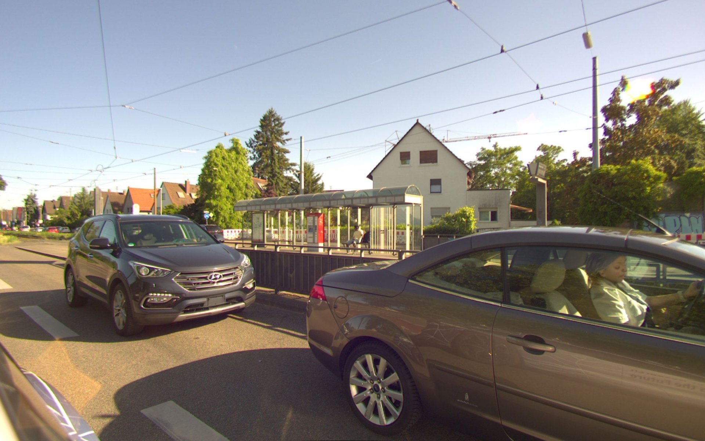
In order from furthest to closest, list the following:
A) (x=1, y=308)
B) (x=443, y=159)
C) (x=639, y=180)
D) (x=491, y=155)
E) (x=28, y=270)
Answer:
(x=491, y=155)
(x=443, y=159)
(x=639, y=180)
(x=28, y=270)
(x=1, y=308)

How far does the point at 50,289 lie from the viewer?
8.67 meters

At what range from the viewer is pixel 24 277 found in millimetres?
10890

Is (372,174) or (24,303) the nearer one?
(24,303)

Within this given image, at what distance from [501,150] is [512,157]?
73.8 inches

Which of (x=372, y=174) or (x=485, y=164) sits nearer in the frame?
(x=372, y=174)

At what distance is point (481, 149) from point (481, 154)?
3.91 ft

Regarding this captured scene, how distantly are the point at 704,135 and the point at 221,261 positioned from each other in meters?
51.0

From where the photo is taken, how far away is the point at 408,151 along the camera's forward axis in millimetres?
36592

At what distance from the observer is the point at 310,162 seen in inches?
2562

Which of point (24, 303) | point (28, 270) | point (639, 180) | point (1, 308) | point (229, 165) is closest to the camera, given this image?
point (1, 308)

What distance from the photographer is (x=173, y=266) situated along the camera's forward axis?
190 inches

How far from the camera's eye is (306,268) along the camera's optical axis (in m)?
6.47

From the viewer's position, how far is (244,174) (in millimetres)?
49685

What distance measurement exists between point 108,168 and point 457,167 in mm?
28559

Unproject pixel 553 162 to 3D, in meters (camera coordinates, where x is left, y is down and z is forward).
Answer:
(-23.90, -6.35, 42.41)

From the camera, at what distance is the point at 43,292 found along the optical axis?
8.31 m

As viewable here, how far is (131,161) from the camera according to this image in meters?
21.2

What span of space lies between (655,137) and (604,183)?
7.33 m

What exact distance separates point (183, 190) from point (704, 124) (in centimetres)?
7874

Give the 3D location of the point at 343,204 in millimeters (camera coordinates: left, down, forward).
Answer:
(148, -658, 16761)

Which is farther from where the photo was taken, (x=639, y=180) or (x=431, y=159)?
(x=431, y=159)

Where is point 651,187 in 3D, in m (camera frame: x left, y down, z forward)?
(-14.93, -1.50, 17.94)
